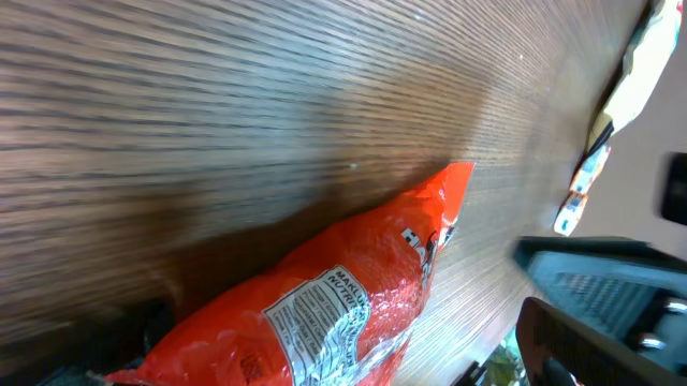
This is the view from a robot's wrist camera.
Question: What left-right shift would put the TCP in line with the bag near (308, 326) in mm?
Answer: left 8 millimetres

